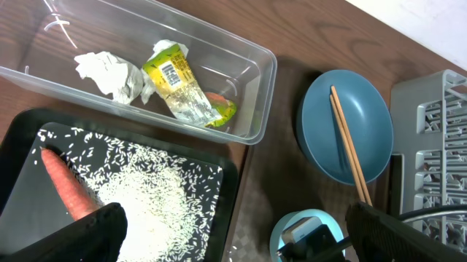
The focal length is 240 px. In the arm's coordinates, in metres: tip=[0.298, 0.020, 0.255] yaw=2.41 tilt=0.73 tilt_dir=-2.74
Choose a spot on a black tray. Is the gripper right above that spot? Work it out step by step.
Black tray: at (33, 118)
Spot straight below the gripper: (168, 187)
Offset right in the image ≈ -0.169 m
Offset up in the image ≈ 0.083 m
Image right, in the arm's axes = (cos(yaw), sin(yaw)) = (cos(2.41), sin(2.41)) = (-0.744, 0.668)
Image up, in the arm's axes = (-sin(yaw), cos(yaw)) = (-0.668, -0.744)
Move = offset right × image right + offset up × image up = -0.169 × (-0.744, 0.668) + 0.083 × (-0.668, -0.744) = (0.070, -0.175) m
Target = tip + move = (0.298, 0.020) + (0.070, -0.175) = (0.368, -0.155) m
Distance to move = √(0.070² + (-0.175)²) = 0.188 m
Lined up (within 0.02 m)? 0.188 ≥ 0.02, so no
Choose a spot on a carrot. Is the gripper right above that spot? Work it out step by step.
Carrot: at (80, 204)
Spot straight below the gripper: (168, 187)
Offset right in the image ≈ -0.102 m
Offset up in the image ≈ -0.019 m
Image right, in the arm's axes = (cos(yaw), sin(yaw)) = (cos(2.41), sin(2.41)) = (-0.744, 0.668)
Image up, in the arm's axes = (-sin(yaw), cos(yaw)) = (-0.668, -0.744)
Move = offset right × image right + offset up × image up = -0.102 × (-0.744, 0.668) + (-0.019) × (-0.668, -0.744) = (0.089, -0.054) m
Target = tip + move = (0.298, 0.020) + (0.089, -0.054) = (0.387, -0.034) m
Distance to move = √(0.089² + (-0.054)²) = 0.104 m
Lined up (within 0.02 m)? 0.104 ≥ 0.02, so no
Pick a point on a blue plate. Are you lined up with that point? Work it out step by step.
Blue plate: at (362, 102)
Spot straight below the gripper: (168, 187)
Offset right in the image ≈ 0.351 m
Offset up in the image ≈ 0.161 m
Image right, in the arm's axes = (cos(yaw), sin(yaw)) = (cos(2.41), sin(2.41)) = (-0.744, 0.668)
Image up, in the arm's axes = (-sin(yaw), cos(yaw)) = (-0.668, -0.744)
Move = offset right × image right + offset up × image up = 0.351 × (-0.744, 0.668) + 0.161 × (-0.668, -0.744) = (-0.369, 0.115) m
Target = tip + move = (0.298, 0.020) + (-0.369, 0.115) = (-0.071, 0.135) m
Distance to move = √((-0.369)² + 0.115²) = 0.387 m
Lined up (within 0.02 m)? 0.387 ≥ 0.02, so no
